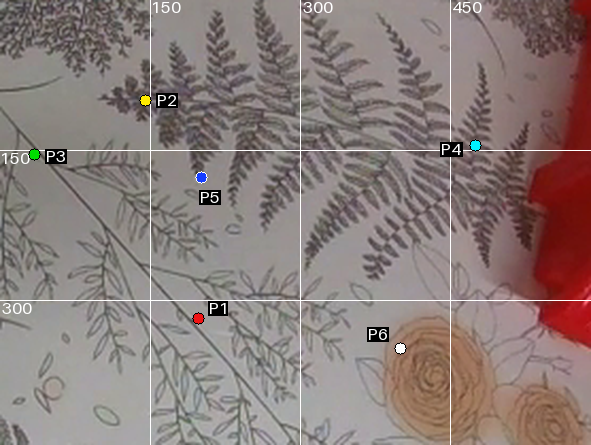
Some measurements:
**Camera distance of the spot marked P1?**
approximately 24.7 cm

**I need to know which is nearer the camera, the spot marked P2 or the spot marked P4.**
the spot marked P2

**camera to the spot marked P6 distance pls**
approximately 27.2 cm

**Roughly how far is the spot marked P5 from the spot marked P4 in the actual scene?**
approximately 10.6 cm

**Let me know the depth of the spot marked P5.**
approximately 26.0 cm

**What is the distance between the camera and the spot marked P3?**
approximately 24.0 cm

